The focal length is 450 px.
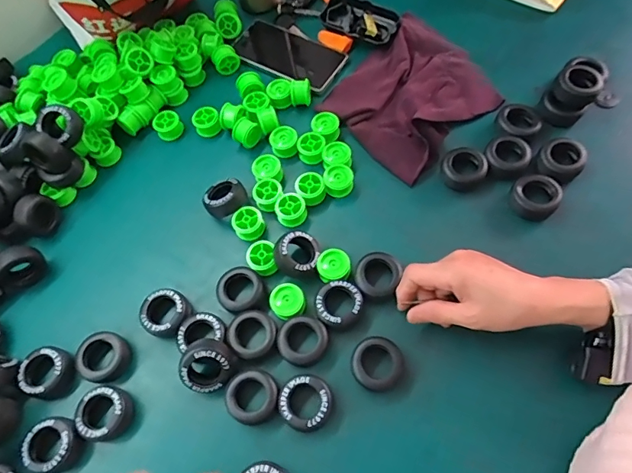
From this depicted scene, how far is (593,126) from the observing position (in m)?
0.510

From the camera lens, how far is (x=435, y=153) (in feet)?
1.721

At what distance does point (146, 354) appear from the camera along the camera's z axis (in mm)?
463

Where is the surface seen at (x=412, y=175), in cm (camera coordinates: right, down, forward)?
(11.3, -7.2, 52.1)

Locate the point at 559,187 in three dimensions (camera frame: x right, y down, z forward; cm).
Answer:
(26.1, -5.3, 47.8)

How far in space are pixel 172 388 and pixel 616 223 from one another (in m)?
0.492

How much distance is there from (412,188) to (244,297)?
0.229m

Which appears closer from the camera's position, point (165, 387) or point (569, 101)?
point (165, 387)

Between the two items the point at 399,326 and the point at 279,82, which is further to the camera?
the point at 279,82

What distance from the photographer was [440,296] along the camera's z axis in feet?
1.430

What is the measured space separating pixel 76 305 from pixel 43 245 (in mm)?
90

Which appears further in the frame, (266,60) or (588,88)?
(266,60)

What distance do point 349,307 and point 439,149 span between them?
218 mm

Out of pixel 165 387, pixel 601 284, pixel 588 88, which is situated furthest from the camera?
pixel 588 88

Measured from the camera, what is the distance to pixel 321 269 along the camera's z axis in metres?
0.464

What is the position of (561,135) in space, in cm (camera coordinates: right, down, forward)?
(27.8, -11.5, 50.5)

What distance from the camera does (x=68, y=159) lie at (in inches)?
20.16

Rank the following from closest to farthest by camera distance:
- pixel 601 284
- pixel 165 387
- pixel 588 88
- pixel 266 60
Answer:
pixel 601 284 < pixel 165 387 < pixel 588 88 < pixel 266 60

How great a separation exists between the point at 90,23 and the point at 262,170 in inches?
11.91

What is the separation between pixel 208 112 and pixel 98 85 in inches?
5.56

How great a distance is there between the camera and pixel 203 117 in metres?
0.566

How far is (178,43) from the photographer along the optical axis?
0.592m

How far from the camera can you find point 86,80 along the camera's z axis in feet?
1.834
